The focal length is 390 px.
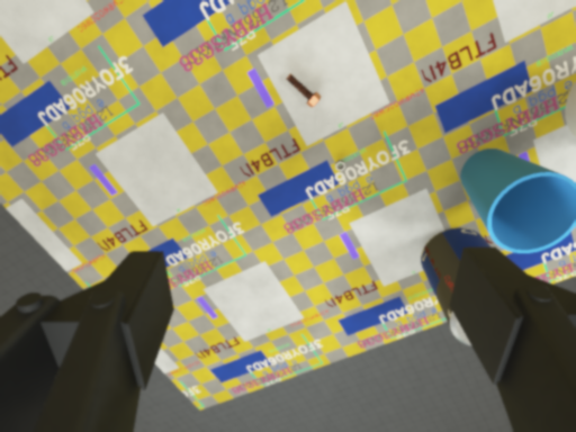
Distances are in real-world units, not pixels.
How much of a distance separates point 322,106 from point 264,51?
0.240 ft

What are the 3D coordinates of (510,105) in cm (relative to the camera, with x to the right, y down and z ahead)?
(21.0, -10.5, 37.2)

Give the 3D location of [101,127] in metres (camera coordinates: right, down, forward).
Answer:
(-0.188, -0.089, 0.396)

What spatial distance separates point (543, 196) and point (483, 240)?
0.256 feet

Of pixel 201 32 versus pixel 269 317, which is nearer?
pixel 201 32

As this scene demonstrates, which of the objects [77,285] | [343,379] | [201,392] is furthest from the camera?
[343,379]

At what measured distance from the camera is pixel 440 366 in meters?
1.83

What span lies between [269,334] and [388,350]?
1.44 meters

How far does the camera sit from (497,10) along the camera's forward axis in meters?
0.34

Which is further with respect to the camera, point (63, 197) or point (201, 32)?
point (63, 197)

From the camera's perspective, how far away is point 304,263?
463 millimetres

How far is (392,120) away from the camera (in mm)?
382

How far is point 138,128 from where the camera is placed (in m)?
0.40

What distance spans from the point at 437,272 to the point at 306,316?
0.583 feet

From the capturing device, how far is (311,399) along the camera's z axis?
6.456 feet

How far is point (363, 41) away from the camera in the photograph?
0.35 m

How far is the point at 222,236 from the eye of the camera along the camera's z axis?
0.45 meters
